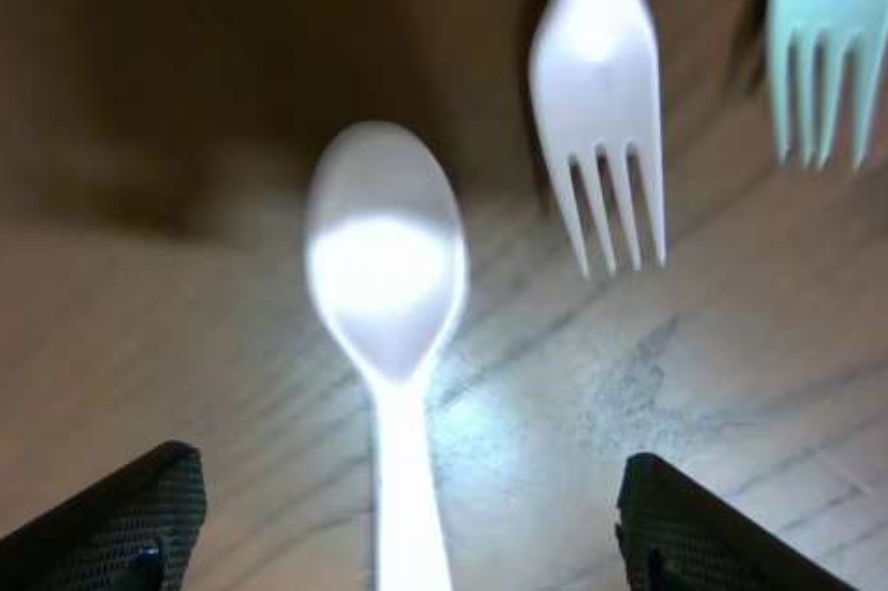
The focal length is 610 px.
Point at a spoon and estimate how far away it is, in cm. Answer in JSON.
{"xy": [385, 243], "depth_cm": 12.3}
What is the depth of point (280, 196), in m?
0.128
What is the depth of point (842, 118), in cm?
12.6
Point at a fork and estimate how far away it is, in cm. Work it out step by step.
Pixel: (592, 56)
Endpoints: (535, 111), (660, 106)
Span in the image = sqrt((660 - 535)^2 + (111 - 106)^2) = 125 px
Real span ≈ 2.6 cm
Depth = focal length * real span / span in the image = 610 * 2.6 / 125 = 12.7 cm
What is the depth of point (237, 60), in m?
0.119
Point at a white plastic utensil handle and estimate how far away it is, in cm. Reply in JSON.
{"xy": [409, 547], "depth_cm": 15.9}
